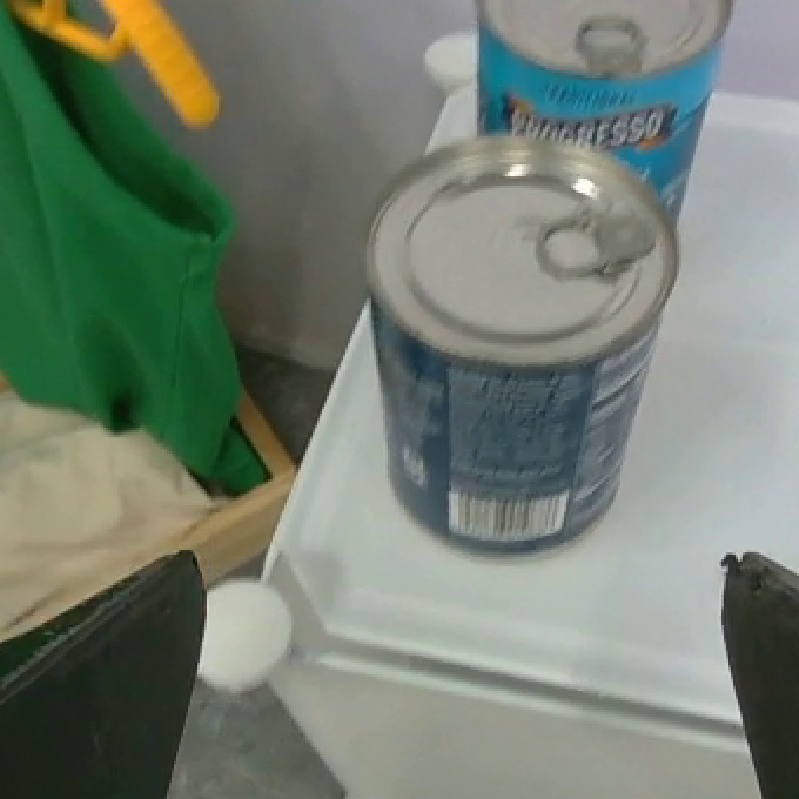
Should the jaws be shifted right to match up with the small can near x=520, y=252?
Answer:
Yes
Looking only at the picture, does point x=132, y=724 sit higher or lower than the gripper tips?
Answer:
Point x=132, y=724 is lower in the picture.
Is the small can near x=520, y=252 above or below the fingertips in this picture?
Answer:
In the picture, the small can near x=520, y=252 is above the fingertips.
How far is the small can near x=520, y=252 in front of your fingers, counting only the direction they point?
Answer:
The small can near x=520, y=252 is 120 mm ahead.
